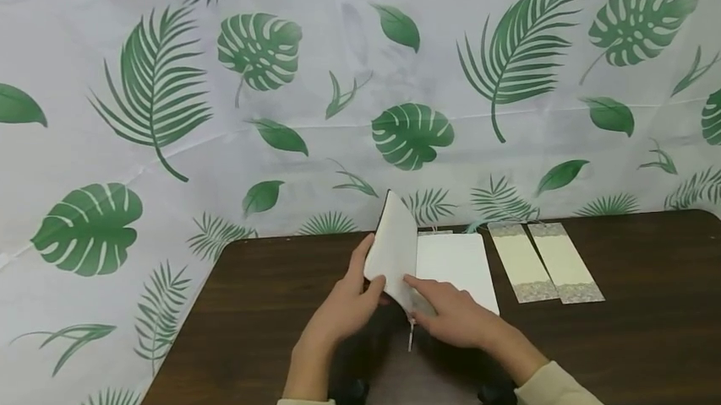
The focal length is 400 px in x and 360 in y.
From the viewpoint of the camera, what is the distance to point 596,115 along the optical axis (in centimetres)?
66.3

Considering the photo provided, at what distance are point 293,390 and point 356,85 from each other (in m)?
0.491

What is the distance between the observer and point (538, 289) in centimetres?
66.6

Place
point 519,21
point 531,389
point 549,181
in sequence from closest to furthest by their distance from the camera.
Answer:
point 531,389, point 519,21, point 549,181

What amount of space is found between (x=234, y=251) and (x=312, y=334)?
410 millimetres

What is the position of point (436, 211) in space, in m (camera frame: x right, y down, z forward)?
(0.158, 0.021, 0.826)

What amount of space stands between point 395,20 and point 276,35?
0.616 ft

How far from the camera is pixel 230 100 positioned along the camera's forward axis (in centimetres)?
72.1

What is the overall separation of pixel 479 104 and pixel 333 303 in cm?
42.6

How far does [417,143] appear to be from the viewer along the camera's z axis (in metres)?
0.728

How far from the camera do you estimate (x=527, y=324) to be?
0.600m

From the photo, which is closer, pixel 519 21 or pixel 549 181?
pixel 519 21

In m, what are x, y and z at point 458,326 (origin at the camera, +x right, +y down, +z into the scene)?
(0.126, 0.177, 0.517)

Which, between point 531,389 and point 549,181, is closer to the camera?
point 531,389

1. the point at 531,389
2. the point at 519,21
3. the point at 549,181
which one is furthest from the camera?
the point at 549,181

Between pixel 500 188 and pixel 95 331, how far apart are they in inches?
27.03

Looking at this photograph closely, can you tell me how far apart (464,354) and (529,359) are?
0.140 metres

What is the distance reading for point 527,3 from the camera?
1.834ft

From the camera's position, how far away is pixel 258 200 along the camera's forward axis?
2.745 feet

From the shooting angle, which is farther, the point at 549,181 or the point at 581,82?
the point at 549,181

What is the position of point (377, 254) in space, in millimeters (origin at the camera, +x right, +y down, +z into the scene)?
(28, 86, 620)

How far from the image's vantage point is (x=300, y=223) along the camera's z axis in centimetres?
86.5

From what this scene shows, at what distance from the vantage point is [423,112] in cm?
69.0
